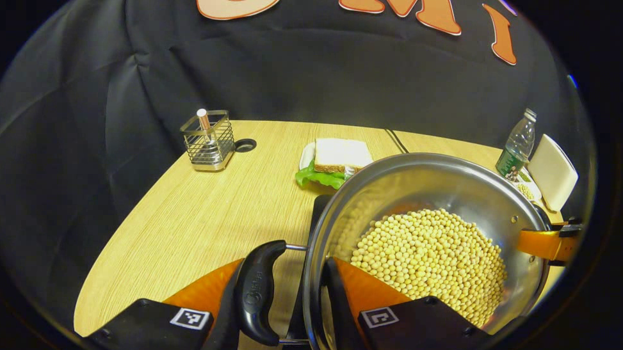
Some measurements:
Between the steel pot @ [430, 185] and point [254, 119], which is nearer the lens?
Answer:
The steel pot @ [430, 185]
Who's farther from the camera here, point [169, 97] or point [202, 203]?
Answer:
Point [169, 97]
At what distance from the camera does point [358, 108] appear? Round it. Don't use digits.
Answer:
Twenty-one inches
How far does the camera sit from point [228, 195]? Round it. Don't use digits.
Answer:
Sixteen inches
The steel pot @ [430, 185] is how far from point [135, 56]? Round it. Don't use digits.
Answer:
Thirty-one inches
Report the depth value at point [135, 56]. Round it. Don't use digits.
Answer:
Twelve inches
